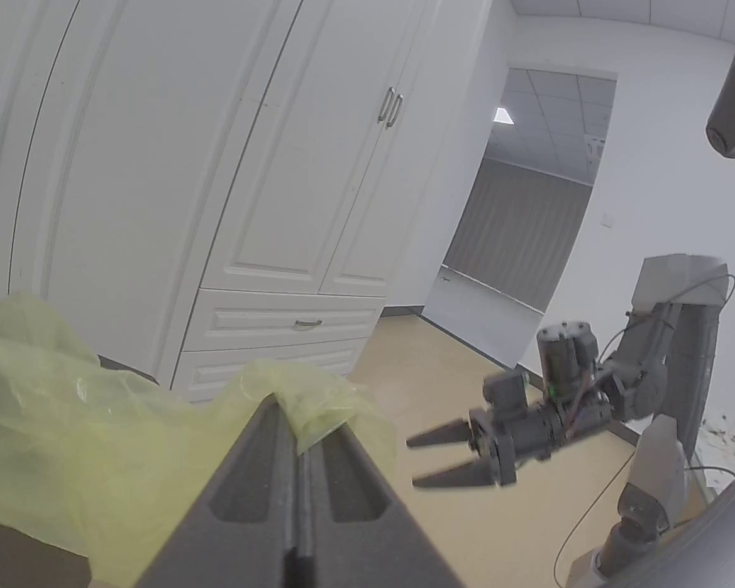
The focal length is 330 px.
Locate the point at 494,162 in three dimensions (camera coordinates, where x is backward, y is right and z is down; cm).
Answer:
(-630.2, 270.8, -258.2)

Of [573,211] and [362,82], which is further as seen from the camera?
[573,211]

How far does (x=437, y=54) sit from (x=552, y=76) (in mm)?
3386

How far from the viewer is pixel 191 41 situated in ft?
1.344

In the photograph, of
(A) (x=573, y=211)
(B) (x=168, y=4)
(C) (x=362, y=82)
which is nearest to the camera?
(B) (x=168, y=4)

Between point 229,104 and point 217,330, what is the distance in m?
0.551

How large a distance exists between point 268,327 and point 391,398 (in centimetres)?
81.9

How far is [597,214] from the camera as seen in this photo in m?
2.198

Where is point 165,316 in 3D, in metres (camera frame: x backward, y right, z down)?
(-0.652, -0.451, 0.066)

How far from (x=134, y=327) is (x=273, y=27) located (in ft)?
2.375

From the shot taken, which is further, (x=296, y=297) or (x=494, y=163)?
(x=494, y=163)

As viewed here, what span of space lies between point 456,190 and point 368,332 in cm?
182.7

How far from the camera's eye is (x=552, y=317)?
2.373 m

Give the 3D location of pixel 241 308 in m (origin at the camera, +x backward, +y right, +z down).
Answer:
(-0.808, -0.323, 0.044)

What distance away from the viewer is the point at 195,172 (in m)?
0.549

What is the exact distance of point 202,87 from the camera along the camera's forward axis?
473 mm

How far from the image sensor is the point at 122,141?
41.7 centimetres

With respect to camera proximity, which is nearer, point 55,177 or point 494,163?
point 55,177

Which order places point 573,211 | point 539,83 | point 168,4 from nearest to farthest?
1. point 168,4
2. point 539,83
3. point 573,211

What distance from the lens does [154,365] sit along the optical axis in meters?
0.691

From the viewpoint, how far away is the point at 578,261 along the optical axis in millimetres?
2288

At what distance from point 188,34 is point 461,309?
13.414 feet

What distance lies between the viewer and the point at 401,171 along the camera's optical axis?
103.6 cm
